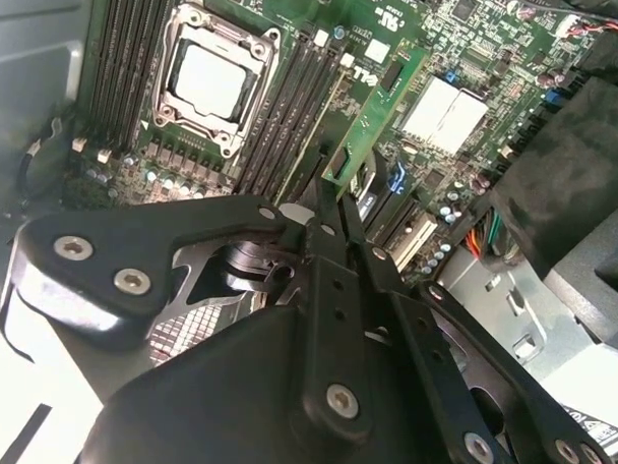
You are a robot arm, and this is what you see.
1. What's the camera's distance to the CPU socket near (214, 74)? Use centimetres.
27.6
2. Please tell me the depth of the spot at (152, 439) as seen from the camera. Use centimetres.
5.5
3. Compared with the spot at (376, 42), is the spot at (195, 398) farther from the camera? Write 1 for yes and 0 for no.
0
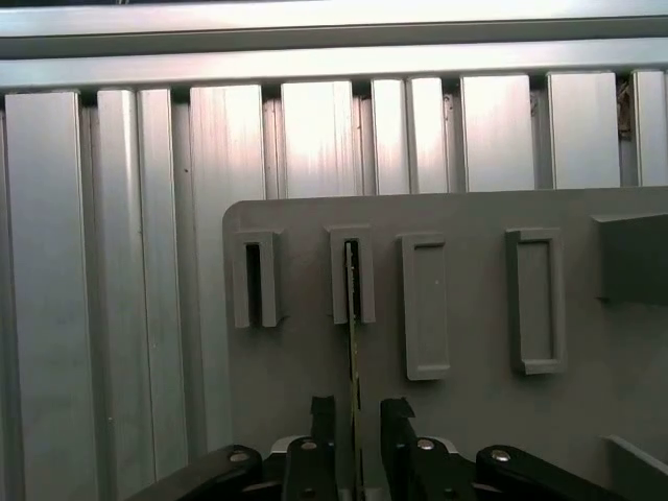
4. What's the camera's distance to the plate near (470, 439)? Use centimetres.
17.5
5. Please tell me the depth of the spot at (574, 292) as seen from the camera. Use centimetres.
17.6
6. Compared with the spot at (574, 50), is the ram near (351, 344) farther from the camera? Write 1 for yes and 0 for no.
0
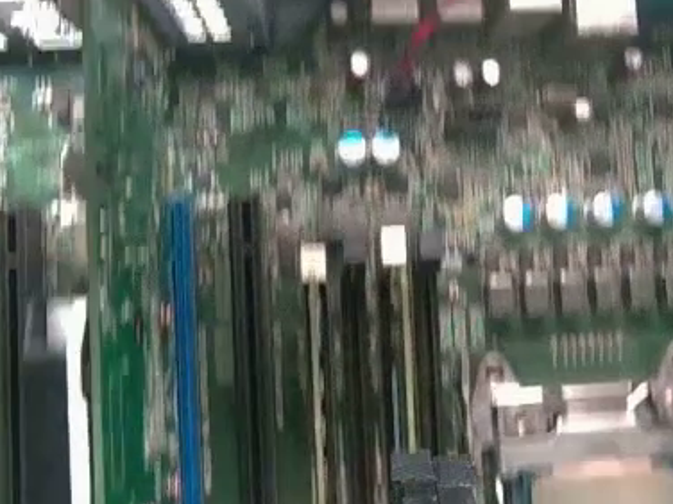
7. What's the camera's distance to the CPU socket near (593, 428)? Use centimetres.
19.7
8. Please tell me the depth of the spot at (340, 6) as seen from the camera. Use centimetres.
19.8
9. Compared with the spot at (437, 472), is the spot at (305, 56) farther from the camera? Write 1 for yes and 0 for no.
1
